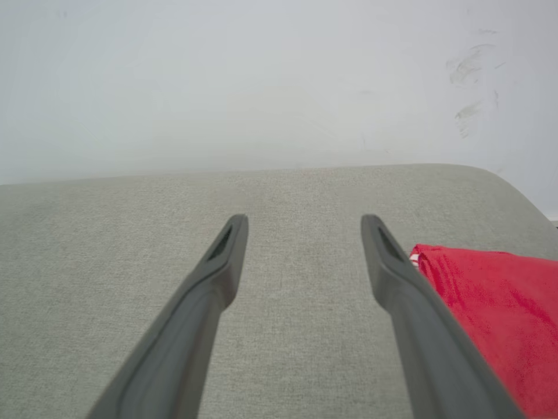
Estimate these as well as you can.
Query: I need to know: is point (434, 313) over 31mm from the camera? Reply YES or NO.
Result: YES
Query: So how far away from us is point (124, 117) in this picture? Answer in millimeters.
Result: 628mm
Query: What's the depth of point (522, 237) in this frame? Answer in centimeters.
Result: 30.0cm
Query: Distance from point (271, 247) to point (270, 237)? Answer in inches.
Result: 0.6in
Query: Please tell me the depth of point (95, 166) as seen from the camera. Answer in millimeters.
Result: 710mm
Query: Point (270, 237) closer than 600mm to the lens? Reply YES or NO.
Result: YES
